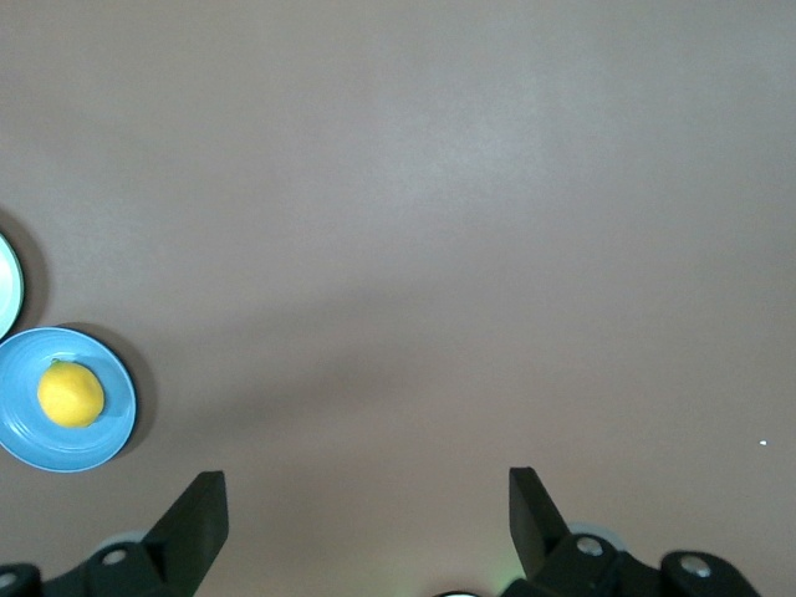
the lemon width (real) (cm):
8.0
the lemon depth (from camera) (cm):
58.1
